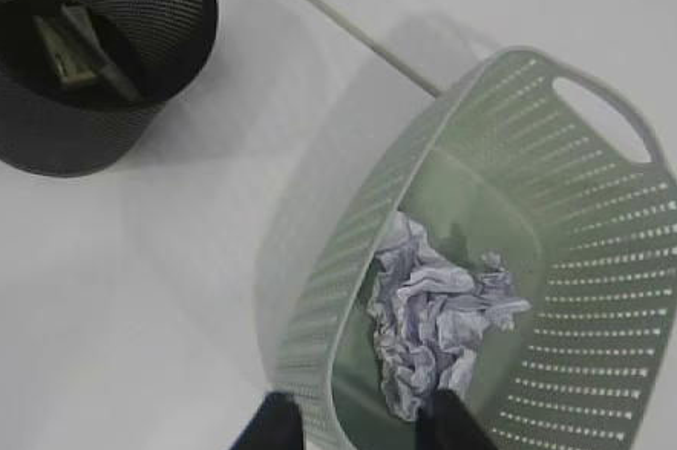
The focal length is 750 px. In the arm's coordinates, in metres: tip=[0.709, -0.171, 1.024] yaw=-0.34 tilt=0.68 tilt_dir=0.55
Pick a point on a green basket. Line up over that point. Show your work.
Green basket: pixel (591, 302)
Where the gripper would land: (104, 354)
Offset right in the picture ≈ 0.250 m
Offset up in the picture ≈ 0.022 m
Picture right, in the arm's axes = (cos(yaw), sin(yaw)) = (cos(-0.34), sin(-0.34)) = (0.943, -0.333)
Picture up, in the arm's axes = (-sin(yaw), cos(yaw)) = (0.333, 0.943)
Move = offset right * picture right + offset up * picture up = 0.250 * (0.943, -0.333) + 0.022 * (0.333, 0.943) = (0.243, -0.063) m
New position = tip + move = (0.709, -0.171) + (0.243, -0.063) = (0.952, -0.234) m
Length of the move = sqrt(0.243^2 + (-0.063)^2) = 0.251 m
Lined up to begin with (within 0.02 m)? 0.251 >= 0.02, so no
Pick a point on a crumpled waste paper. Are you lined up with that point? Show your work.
Crumpled waste paper: pixel (432, 316)
Where the gripper would land: (104, 354)
Offset right in the picture ≈ 0.144 m
Offset up in the picture ≈ 0.015 m
Picture right, in the arm's axes = (cos(yaw), sin(yaw)) = (cos(-0.34), sin(-0.34)) = (0.943, -0.333)
Picture up, in the arm's axes = (-sin(yaw), cos(yaw)) = (0.333, 0.943)
Move = offset right * picture right + offset up * picture up = 0.144 * (0.943, -0.333) + 0.015 * (0.333, 0.943) = (0.141, -0.034) m
New position = tip + move = (0.709, -0.171) + (0.141, -0.034) = (0.850, -0.205) m
Length of the move = sqrt(0.141^2 + (-0.034)^2) = 0.145 m
Lined up (within 0.02 m)? 0.145 >= 0.02, so no
